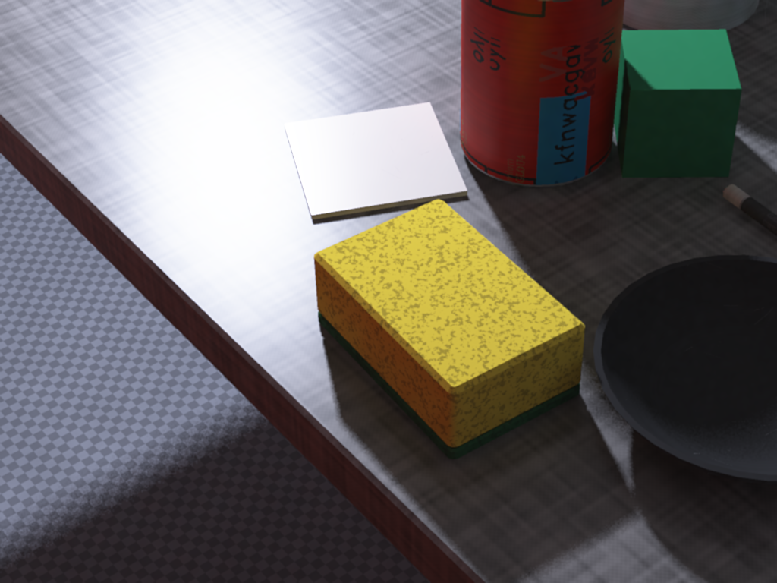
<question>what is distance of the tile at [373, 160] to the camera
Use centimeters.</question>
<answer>Around 76.7 centimeters</answer>
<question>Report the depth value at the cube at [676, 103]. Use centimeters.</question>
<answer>Around 72.8 centimeters</answer>
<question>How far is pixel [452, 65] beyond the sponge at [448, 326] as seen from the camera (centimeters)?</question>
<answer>Around 20.8 centimeters</answer>
